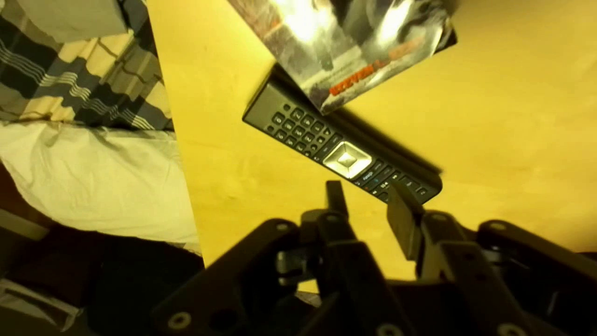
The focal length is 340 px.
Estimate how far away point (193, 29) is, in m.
0.263
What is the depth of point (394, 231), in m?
0.161
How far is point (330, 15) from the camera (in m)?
0.215
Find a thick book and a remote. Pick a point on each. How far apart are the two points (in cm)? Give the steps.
Thick book: pixel (343, 43), depth ≈ 22.7 cm
Remote: pixel (322, 136), depth ≈ 28.8 cm
Gap across the image ≈ 5.7 cm
Depth gap = 28.8 - 22.7 = 6.1 cm
Straight-line distance = sqrt(gap across the image^2 + depth gap^2) = sqrt(5.7^2 + 6.1^2) = 8.3 cm
